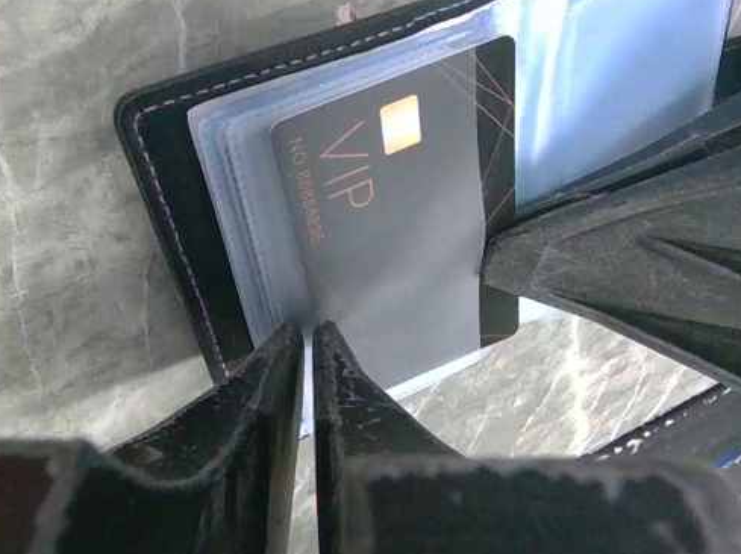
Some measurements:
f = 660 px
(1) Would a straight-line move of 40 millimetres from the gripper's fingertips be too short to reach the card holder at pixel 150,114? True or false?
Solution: True.
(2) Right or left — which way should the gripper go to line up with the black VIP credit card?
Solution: Right.
